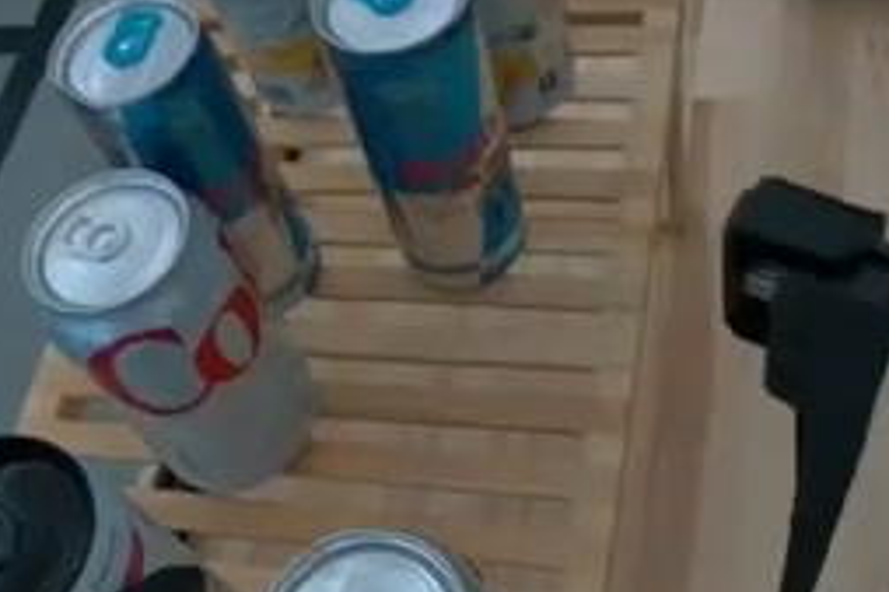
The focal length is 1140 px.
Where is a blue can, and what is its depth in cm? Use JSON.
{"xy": [141, 75], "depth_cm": 36.0}
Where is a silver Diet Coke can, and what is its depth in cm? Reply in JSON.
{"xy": [26, 537], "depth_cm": 26.5}
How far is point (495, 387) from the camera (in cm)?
44.0
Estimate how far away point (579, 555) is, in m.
0.40
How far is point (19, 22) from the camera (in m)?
2.23
